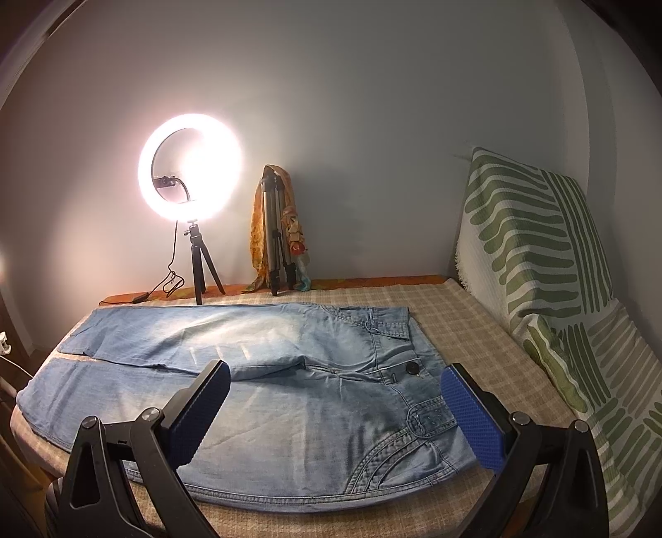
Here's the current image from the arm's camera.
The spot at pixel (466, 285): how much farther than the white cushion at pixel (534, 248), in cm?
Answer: 15.2
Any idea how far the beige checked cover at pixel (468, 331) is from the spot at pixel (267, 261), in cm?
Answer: 49.8
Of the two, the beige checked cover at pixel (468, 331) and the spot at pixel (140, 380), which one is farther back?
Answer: beige checked cover at pixel (468, 331)
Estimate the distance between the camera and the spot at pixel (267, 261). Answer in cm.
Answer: 61.9
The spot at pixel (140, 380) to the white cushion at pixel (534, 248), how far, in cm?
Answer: 92.3
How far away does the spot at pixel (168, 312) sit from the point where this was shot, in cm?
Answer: 57.0
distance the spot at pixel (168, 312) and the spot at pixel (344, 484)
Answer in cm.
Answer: 58.8
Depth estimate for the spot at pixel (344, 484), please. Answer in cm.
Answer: 22.2
